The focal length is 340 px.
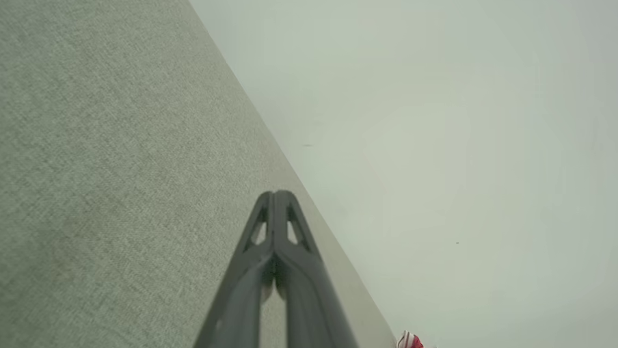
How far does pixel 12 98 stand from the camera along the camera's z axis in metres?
0.117

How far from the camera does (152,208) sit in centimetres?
17.0

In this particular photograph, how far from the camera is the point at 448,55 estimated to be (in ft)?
1.732

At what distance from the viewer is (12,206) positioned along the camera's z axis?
10.6 centimetres

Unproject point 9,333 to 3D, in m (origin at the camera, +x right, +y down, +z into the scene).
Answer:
(-0.096, 0.052, 0.095)

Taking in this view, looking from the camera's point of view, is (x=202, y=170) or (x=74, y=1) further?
(x=202, y=170)

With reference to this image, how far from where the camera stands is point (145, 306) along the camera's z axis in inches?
5.78

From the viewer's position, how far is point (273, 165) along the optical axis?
1.241 feet

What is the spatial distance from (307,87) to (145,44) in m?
0.347

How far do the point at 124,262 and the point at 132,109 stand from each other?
8.9 cm

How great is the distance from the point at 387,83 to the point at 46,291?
524 millimetres

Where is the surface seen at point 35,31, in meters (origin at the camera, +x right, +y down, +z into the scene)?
(-0.127, -0.067, 0.138)

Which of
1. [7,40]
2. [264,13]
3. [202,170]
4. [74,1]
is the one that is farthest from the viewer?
[264,13]

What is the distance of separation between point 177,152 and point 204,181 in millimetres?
28

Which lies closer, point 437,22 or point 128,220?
point 128,220

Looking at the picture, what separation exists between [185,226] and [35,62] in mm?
110

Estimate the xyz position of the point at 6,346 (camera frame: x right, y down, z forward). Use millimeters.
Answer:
(-96, 55, 93)

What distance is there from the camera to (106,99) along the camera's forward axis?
0.542 feet

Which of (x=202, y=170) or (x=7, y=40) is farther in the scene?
(x=202, y=170)

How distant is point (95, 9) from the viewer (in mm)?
183

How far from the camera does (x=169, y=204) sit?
18.3 cm

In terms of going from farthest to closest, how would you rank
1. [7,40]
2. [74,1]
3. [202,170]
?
[202,170] > [74,1] > [7,40]
